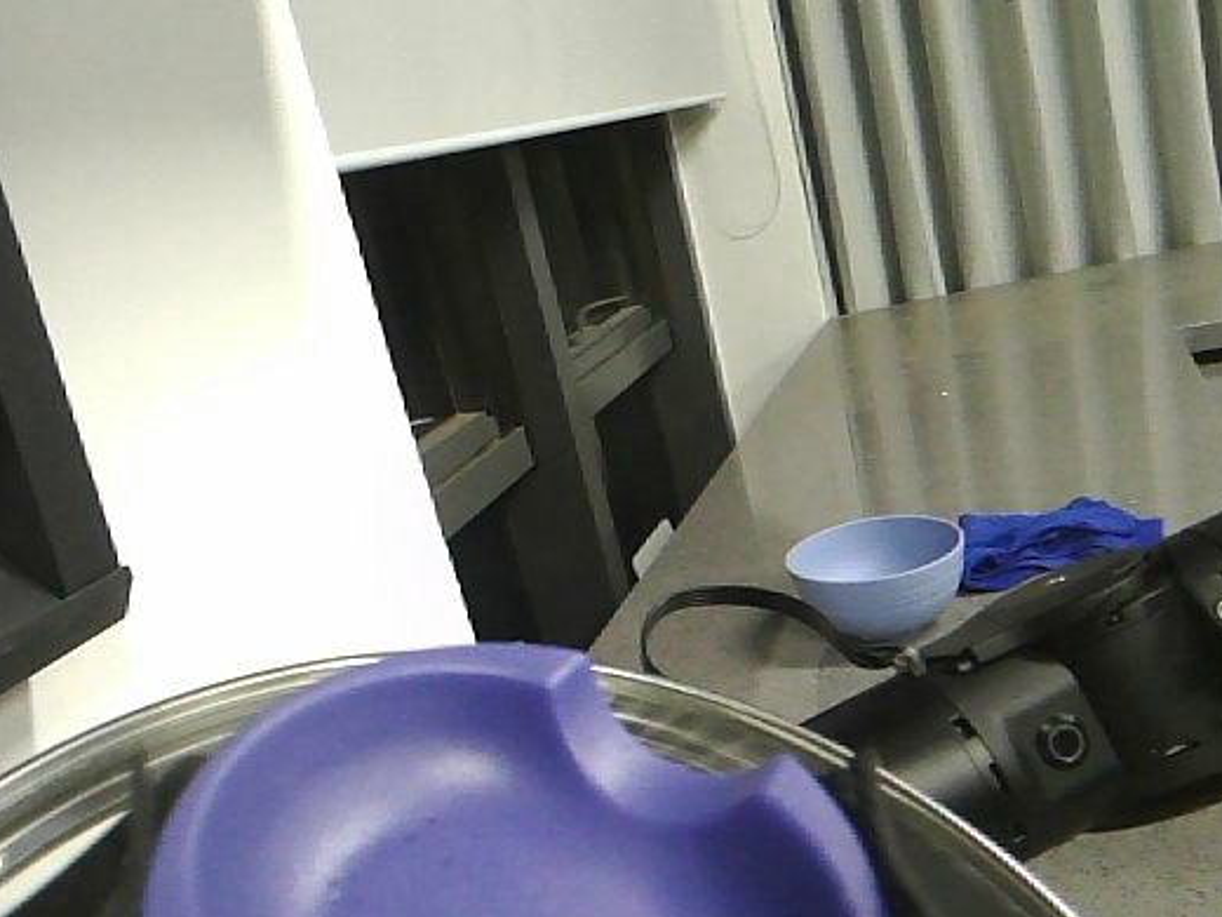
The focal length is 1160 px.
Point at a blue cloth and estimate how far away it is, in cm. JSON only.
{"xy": [1006, 546], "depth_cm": 103.5}
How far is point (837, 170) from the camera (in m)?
2.420
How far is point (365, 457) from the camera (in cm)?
81.0
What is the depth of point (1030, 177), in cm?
230.2
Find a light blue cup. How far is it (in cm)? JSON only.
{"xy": [887, 581], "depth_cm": 91.5}
